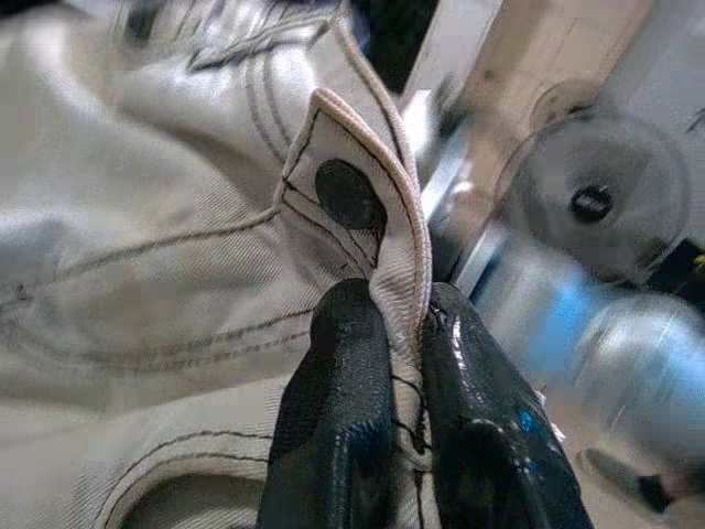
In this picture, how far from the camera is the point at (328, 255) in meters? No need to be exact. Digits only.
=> 0.10
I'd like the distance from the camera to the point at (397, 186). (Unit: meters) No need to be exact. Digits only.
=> 0.07
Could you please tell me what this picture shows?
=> A gripper with two black fingers is pinching the edge of a pale denim-like garment with dark stitching and a dark round button.
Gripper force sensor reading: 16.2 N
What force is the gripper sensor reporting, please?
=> It is reporting 16.2 N.
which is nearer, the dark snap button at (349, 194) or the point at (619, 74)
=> dark snap button at (349, 194)
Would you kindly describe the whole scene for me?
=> A cream-coloured garment with dark contrast stitching fills the left side of the view, and two black gripper fingers hold its edge. To the right, the background is blurred, with a round, greyish translucent object that has a dark centre and some shiny bluish shapes below it.
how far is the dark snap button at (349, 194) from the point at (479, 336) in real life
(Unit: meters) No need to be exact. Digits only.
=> 0.04
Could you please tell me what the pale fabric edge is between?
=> The fabric edge is between the two black gripper fingers.
